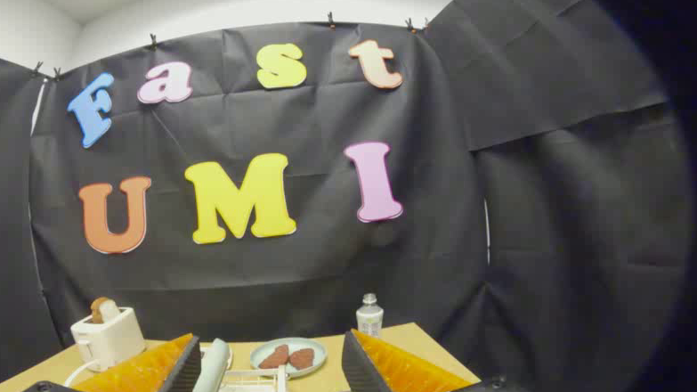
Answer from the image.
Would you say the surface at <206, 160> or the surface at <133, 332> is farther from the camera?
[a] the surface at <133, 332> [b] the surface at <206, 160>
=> b
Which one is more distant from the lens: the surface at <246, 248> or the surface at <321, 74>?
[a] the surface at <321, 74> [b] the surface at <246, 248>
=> a
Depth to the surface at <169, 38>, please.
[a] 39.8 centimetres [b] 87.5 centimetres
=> b
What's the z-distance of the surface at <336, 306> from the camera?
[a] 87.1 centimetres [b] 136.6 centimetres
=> a
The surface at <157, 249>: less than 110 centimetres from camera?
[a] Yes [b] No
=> a
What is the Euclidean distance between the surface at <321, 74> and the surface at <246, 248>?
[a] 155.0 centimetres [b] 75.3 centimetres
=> b
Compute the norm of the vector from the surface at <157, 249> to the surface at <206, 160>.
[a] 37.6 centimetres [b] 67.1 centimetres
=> a
